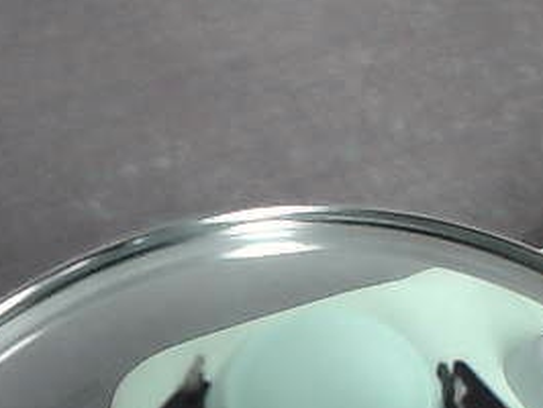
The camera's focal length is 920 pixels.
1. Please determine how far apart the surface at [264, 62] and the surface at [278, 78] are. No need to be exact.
2 centimeters
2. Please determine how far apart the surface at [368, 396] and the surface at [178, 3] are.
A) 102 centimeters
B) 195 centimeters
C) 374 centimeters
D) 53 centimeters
D
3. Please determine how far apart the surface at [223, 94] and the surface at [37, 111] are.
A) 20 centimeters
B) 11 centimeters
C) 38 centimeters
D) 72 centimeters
B
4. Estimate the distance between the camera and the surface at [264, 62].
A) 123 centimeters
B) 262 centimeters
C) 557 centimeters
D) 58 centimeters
D
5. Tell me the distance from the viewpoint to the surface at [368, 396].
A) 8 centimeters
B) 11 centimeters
B
